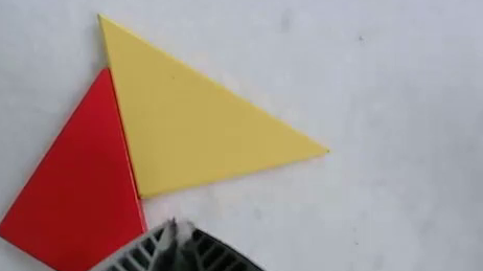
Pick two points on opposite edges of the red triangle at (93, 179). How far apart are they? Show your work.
Physical size: about 3.7 cm
Edge pixels: (49, 149), (141, 211)
Size in pixels = sqrt((141 - 49)^2 + (211 - 149)^2) = 111 px
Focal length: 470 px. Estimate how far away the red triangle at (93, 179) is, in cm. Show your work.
Distance from the camera = focal length * physical size / size in pixels = 470 * 3.7 / 111 = 15.7 cm
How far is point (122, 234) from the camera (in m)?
0.16
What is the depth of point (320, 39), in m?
0.16
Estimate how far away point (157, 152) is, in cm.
15.5
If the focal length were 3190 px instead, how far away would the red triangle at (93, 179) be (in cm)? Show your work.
Distance from the camera = focal length * physical size / size in pixels = 3190 * 3.7 / 111 = 106.3 cm
